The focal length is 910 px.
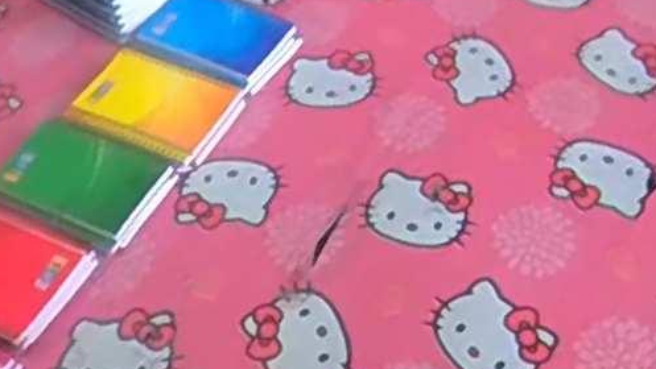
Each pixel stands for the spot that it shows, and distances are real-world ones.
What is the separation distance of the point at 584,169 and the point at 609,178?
22 millimetres

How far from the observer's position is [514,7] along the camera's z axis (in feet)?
3.02

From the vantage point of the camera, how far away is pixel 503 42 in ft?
2.88

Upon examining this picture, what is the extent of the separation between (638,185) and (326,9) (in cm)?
35.0

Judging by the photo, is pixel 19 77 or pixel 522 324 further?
pixel 19 77

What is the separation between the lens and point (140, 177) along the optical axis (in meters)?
0.77

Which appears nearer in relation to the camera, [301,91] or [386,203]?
[386,203]

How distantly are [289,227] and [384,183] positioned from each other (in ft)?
0.30

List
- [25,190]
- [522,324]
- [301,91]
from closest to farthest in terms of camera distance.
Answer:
[522,324] < [25,190] < [301,91]

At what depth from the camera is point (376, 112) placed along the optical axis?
0.83 meters

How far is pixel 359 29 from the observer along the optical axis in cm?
89.2

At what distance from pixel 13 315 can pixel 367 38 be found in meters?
0.42

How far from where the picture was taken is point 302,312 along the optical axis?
0.70m

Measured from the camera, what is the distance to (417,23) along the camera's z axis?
0.91m

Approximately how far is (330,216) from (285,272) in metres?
0.06

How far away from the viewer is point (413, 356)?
66.8cm

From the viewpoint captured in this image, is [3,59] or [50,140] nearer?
[50,140]

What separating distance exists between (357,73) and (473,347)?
30.3cm

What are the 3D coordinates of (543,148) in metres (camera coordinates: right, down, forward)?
(0.188, -0.032, 0.794)

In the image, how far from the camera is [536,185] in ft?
2.51

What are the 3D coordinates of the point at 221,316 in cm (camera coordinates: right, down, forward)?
(-8.1, 10.0, 69.4)

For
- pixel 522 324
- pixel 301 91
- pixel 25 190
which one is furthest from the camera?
pixel 301 91

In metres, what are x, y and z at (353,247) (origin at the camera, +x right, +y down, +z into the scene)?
(0.020, 0.050, 0.735)
